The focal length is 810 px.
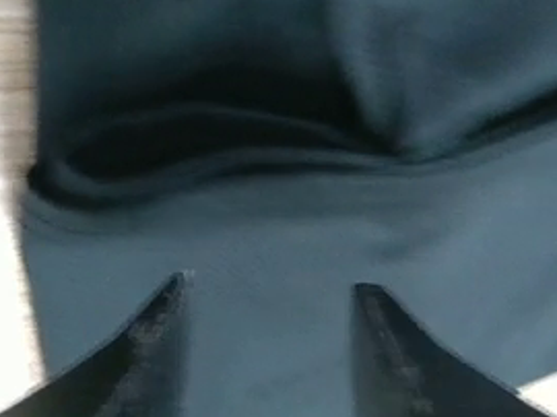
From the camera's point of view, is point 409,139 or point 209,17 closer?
point 209,17

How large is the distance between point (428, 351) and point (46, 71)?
3.26 inches

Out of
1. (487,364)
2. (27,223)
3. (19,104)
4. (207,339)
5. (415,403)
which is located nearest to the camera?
(415,403)

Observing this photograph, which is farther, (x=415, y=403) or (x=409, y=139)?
(x=409, y=139)

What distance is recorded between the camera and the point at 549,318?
31.7cm

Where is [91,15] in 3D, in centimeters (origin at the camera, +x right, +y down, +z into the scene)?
(-3.2, -3.3, 13.8)

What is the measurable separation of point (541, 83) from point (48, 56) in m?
0.12

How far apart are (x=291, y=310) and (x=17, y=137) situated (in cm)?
10.4

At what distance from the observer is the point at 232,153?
0.17 metres

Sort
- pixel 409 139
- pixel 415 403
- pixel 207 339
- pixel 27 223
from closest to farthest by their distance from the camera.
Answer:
pixel 415 403
pixel 27 223
pixel 409 139
pixel 207 339

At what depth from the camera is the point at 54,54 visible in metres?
0.14

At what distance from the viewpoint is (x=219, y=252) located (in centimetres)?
19.5

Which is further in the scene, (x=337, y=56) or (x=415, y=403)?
(x=337, y=56)

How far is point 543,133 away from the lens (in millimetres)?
210

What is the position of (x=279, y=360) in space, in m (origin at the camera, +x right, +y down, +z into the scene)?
(0.000, 0.046, 0.250)

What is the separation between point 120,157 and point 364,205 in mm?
67

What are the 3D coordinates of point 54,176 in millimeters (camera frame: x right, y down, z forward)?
(-44, -6, 160)

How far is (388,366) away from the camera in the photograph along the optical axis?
0.332 ft

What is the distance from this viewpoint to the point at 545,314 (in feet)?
1.02

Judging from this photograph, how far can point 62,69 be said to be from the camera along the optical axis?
0.471ft

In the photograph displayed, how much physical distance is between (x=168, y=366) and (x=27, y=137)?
0.06 m

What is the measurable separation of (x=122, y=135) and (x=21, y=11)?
0.113 feet

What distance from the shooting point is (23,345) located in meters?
0.20
